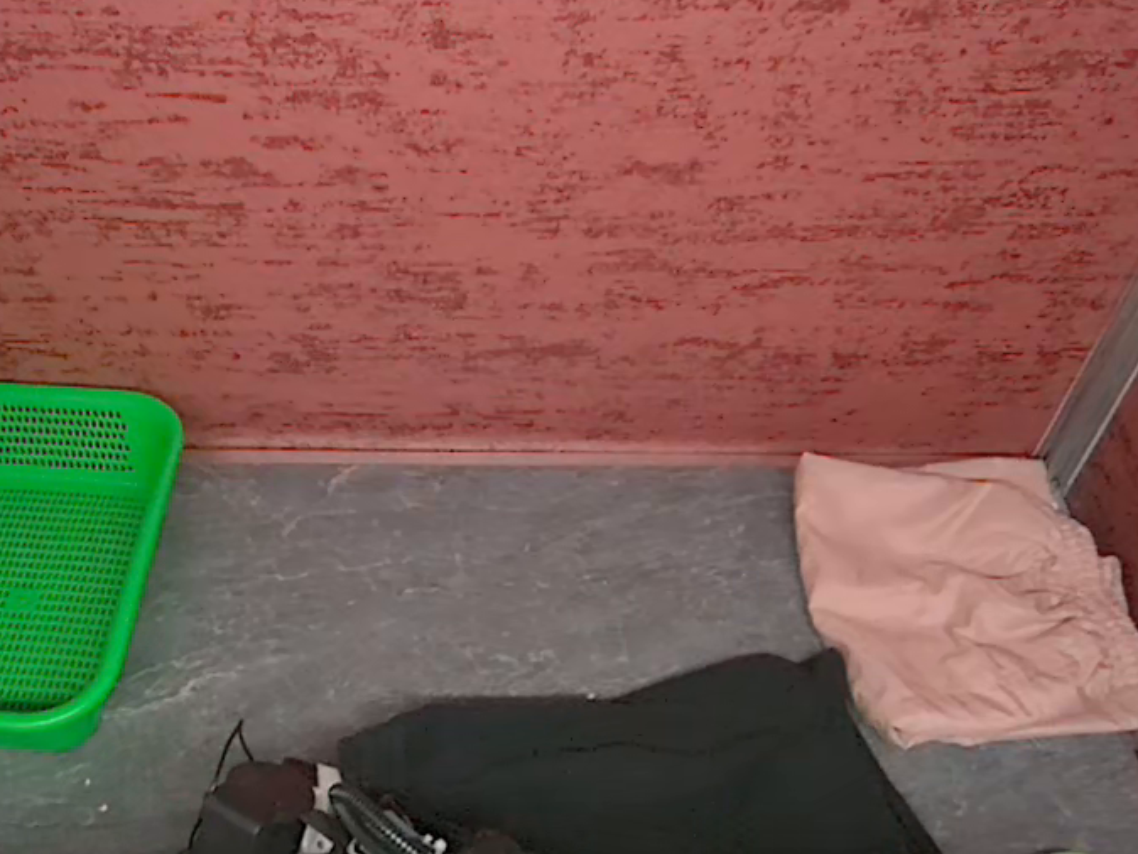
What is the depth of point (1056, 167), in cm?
101.9
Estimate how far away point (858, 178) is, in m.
1.017
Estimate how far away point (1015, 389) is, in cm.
120.9
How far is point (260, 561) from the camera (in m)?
1.157
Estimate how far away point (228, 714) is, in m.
1.047
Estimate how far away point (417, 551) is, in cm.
116.7
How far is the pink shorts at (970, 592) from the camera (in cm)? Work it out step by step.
Edge pixels: (820, 606), (1121, 579)
Actual size ≈ 27.1 cm
Apparent size = √((1121 − 820)² + (606 − 579)²) = 302 px
Focal length ≈ 1220 px
Depth = focal length × actual size ÷ apparent size = 1220 × 27.1 ÷ 302 = 109.5 cm
